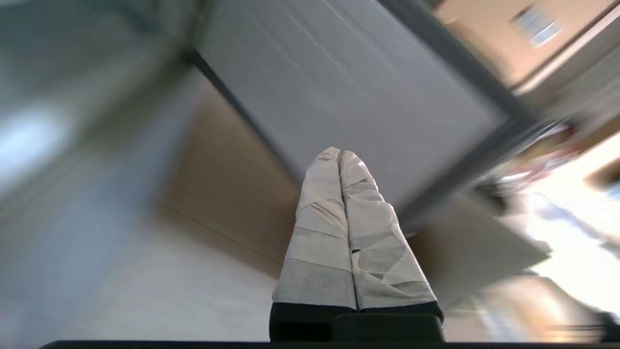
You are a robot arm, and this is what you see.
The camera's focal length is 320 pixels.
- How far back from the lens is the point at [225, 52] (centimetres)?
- The point at [225, 52] sits about 67.7 centimetres away.
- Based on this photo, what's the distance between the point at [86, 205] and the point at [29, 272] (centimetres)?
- Roughly 10.8 centimetres.
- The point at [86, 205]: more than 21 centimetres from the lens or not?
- yep
